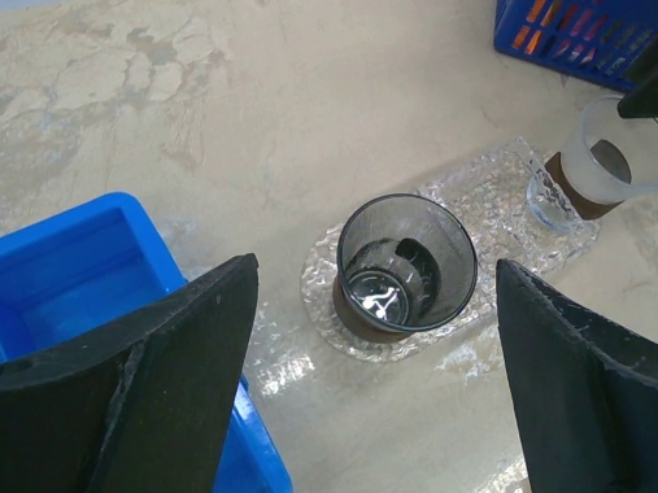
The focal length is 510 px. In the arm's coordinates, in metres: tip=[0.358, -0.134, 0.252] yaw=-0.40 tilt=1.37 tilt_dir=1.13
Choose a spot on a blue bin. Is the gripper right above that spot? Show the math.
Blue bin: pixel (61, 276)
Going straight down, the gripper lands at: (317, 389)
Error right in the image ≈ -0.167 m
Error up in the image ≈ 0.056 m
Image right, in the arm's axes = (cos(yaw), sin(yaw)) = (cos(-0.40), sin(-0.40)) = (0.921, -0.389)
Image up, in the arm's axes = (-sin(yaw), cos(yaw)) = (0.389, 0.921)
Move = error right * image right + error up * image up = -0.167 * (0.921, -0.389) + 0.056 * (0.389, 0.921) = (-0.132, 0.117) m
Target = tip + move = (0.358, -0.134) + (-0.132, 0.117) = (0.226, -0.017) m
Length of the move = sqrt((-0.132)^2 + 0.117^2) = 0.176 m
Lined up (within 0.02 m)? 0.176 >= 0.02, so no
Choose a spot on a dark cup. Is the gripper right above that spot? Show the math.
Dark cup: pixel (408, 267)
Going straight down, the gripper lands at: (317, 389)
Error right in the image ≈ 0.054 m
Error up in the image ≈ 0.074 m
Image right, in the arm's axes = (cos(yaw), sin(yaw)) = (cos(-0.40), sin(-0.40)) = (0.921, -0.389)
Image up, in the arm's axes = (-sin(yaw), cos(yaw)) = (0.389, 0.921)
Move = error right * image right + error up * image up = 0.054 * (0.921, -0.389) + 0.074 * (0.389, 0.921) = (0.079, 0.047) m
Target = tip + move = (0.358, -0.134) + (0.079, 0.047) = (0.437, -0.087) m
Length of the move = sqrt(0.079^2 + 0.047^2) = 0.092 m
Lined up (within 0.02 m)? 0.092 >= 0.02, so no
